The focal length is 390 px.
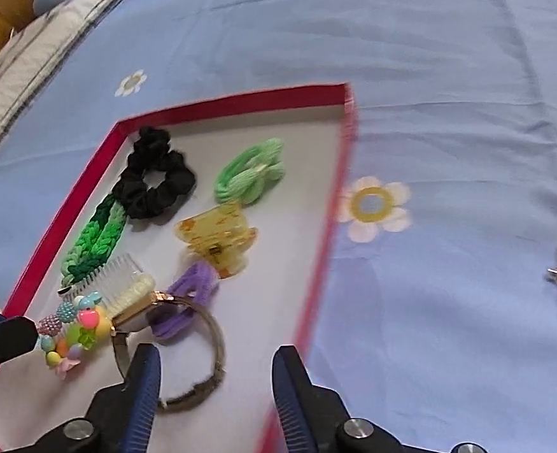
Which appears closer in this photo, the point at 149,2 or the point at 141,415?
the point at 141,415

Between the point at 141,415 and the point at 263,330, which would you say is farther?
the point at 263,330

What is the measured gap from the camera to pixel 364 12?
0.332 m

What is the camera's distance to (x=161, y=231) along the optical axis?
0.257 meters

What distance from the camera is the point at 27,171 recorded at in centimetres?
40.1

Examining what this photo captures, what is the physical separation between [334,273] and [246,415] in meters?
0.082

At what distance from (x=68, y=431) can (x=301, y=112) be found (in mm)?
245

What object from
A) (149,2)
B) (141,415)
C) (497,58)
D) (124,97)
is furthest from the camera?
(149,2)

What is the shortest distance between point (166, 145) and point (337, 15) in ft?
0.709

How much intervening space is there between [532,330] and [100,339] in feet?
0.778

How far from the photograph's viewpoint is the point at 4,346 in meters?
0.138

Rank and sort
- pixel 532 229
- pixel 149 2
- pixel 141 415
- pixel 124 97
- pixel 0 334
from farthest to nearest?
pixel 149 2, pixel 124 97, pixel 532 229, pixel 0 334, pixel 141 415

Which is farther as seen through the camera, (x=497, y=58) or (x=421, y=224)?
(x=497, y=58)

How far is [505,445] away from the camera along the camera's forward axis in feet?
0.398

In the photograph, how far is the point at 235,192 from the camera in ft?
0.764

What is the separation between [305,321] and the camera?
165 millimetres

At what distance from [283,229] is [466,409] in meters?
0.137

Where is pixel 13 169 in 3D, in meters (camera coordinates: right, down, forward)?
(-0.344, -0.082, 0.426)

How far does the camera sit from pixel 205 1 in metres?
0.482

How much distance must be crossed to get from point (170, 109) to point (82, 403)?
23.2cm

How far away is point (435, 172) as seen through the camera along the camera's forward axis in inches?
8.42

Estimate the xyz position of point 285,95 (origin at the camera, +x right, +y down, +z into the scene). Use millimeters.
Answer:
(7, -91, 264)

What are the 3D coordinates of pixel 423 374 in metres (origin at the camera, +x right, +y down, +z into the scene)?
(0.065, 0.062, 0.153)
